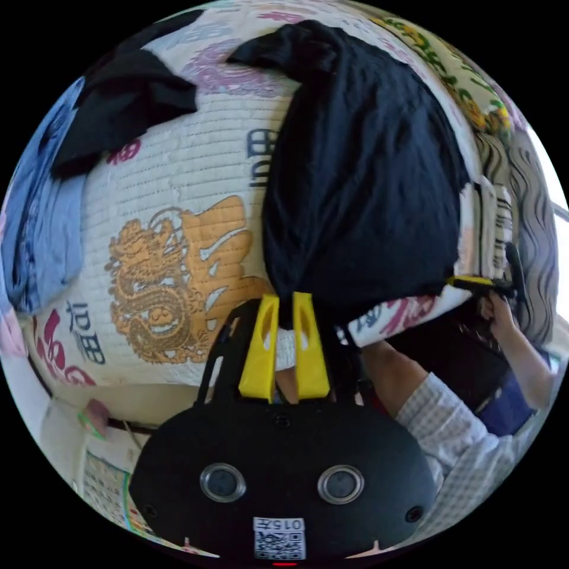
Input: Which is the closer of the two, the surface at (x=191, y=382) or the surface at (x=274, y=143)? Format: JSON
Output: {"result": "surface at (x=274, y=143)"}
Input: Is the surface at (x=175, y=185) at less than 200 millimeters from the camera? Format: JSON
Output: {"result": true}
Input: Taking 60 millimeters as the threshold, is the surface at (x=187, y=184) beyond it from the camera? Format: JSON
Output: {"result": true}
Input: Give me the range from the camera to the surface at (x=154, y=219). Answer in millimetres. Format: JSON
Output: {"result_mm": 115}
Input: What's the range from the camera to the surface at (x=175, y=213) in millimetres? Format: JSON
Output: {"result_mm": 120}
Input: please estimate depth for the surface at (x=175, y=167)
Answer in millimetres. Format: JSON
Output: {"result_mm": 105}
